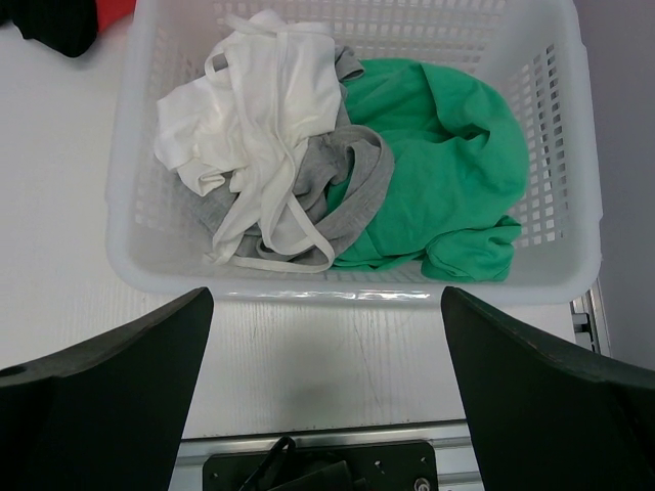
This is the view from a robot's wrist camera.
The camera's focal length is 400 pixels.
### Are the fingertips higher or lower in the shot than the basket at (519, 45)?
lower

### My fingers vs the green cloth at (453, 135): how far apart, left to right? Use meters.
0.092 m to the right

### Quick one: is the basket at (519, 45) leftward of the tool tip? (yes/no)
no

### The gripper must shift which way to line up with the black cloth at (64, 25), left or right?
left

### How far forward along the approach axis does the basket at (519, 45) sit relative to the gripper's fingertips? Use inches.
11.3 in

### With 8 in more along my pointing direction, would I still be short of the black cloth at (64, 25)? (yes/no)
yes

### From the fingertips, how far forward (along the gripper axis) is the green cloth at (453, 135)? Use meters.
0.168 m

